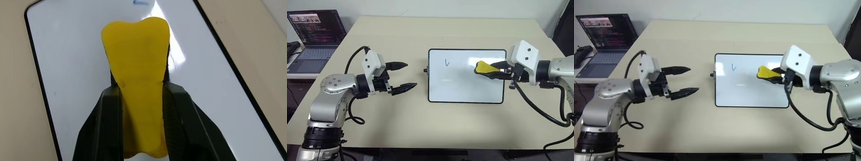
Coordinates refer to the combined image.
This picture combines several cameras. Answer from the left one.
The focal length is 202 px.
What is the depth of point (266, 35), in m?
0.207
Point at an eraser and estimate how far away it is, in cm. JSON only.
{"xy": [139, 82], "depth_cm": 9.4}
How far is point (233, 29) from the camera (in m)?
0.212
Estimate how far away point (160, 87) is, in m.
0.093
